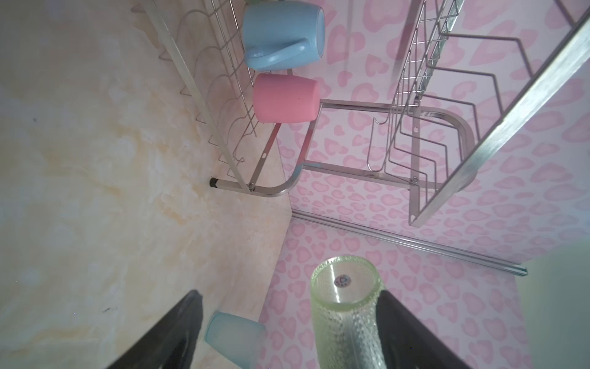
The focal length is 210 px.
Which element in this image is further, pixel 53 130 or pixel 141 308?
pixel 141 308

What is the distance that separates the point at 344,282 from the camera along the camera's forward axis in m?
0.158

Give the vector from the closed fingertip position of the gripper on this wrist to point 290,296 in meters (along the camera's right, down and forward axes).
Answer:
(0.018, 0.397, 0.790)

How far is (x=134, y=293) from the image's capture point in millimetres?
263

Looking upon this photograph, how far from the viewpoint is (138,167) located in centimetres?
23.8

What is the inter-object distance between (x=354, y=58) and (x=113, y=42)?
1.337 feet

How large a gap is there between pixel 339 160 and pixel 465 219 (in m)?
0.491

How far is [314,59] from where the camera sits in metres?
0.303

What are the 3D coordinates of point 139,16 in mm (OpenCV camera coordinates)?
(-151, -162, 212)

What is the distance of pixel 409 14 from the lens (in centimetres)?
35.4

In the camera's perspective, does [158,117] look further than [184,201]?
No

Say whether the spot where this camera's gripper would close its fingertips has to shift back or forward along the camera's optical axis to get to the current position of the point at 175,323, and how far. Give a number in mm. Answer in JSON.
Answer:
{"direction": "back", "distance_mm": 21}

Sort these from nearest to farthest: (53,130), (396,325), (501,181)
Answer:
(396,325) < (53,130) < (501,181)

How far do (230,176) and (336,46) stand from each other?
1.092 feet

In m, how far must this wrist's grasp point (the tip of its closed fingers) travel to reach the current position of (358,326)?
0.070

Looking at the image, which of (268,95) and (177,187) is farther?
(268,95)

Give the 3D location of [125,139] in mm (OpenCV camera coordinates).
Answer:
(-172, -45, 220)

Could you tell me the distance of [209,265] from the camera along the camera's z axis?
16.16 inches

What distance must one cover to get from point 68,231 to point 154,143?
11.4 centimetres

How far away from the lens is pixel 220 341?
427 mm

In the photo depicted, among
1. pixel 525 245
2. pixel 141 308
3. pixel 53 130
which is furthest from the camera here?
pixel 525 245

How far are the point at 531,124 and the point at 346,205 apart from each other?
1.826 feet

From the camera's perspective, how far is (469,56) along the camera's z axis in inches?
14.87

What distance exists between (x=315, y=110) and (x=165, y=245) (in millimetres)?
305

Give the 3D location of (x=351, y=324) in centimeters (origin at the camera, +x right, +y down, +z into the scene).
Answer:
(4.2, 8.5, 13.3)

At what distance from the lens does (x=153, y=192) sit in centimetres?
26.2

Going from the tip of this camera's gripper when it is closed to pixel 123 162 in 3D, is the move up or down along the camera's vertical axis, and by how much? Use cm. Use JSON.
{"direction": "up", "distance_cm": 7.3}
